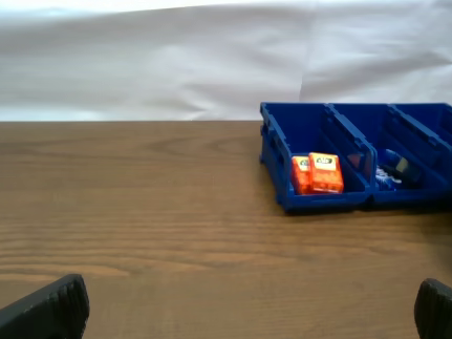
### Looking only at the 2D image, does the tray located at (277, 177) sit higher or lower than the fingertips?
Higher

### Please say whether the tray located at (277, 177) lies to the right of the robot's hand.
Yes

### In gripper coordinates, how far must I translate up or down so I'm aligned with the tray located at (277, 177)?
11.8 cm down

